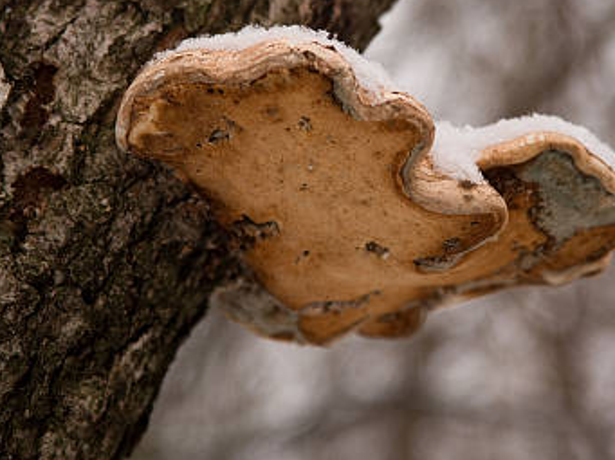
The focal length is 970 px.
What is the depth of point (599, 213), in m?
0.331
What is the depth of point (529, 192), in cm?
32.3
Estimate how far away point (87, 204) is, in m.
0.314
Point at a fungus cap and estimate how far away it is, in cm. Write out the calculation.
Position in the image: (361, 186)
Edges: (119, 114), (606, 258)
Span in the image = √((606 - 119)² + (258 - 114)²) = 508 px
Actual span ≈ 16.0 cm
Depth = focal length × actual span / span in the image = 970 × 16.0 / 508 = 30.6 cm
